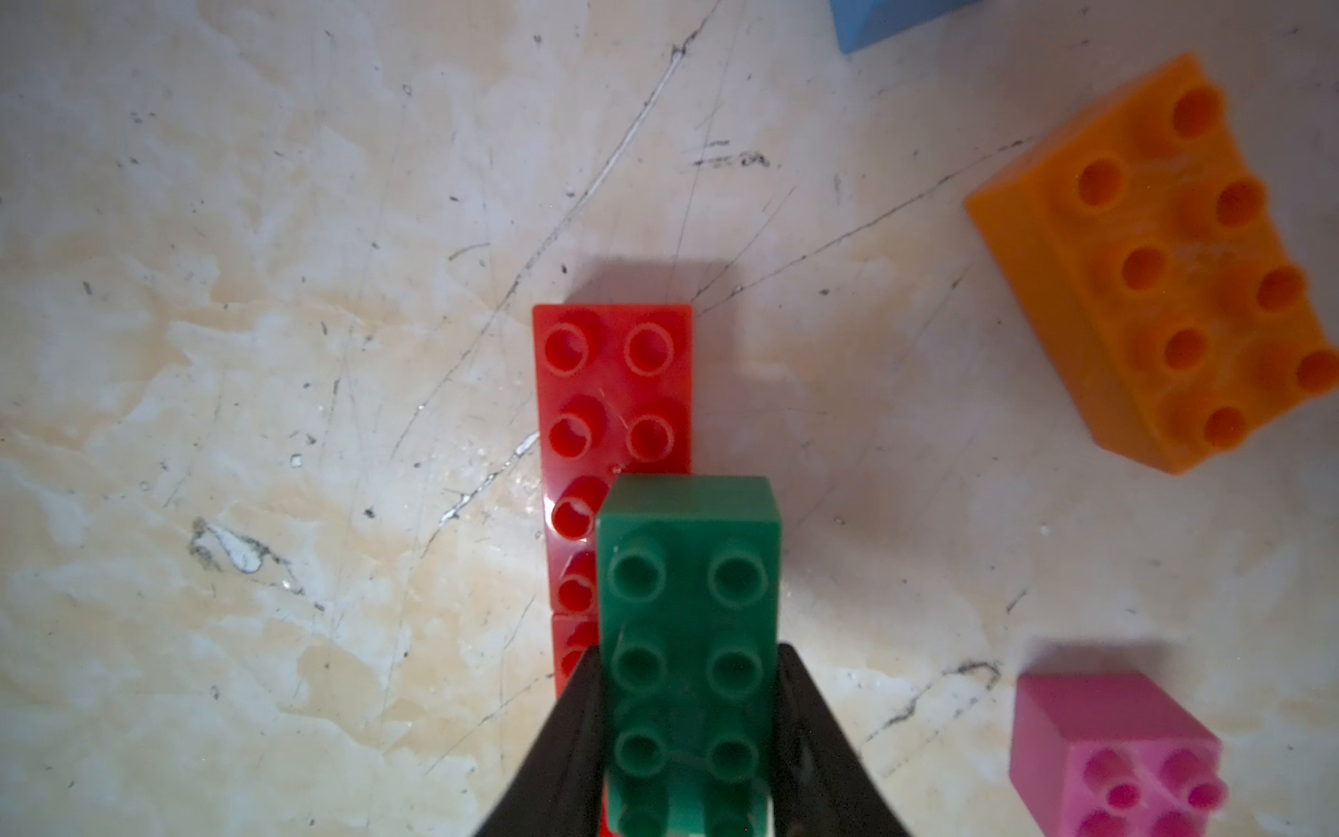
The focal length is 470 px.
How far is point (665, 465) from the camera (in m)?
0.100
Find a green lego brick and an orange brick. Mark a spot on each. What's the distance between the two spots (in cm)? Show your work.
Green lego brick: at (685, 533), depth ≈ 8.2 cm
Orange brick: at (1123, 222), depth ≈ 8.6 cm
Offset across the image ≈ 9.6 cm
Depth offset = 8.6 - 8.2 = 0.4 cm
Distance = sqrt(offset across the image^2 + depth offset^2) = sqrt(9.6^2 + 0.4^2) = 9.6 cm
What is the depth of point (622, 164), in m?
0.107
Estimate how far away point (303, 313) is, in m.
0.117
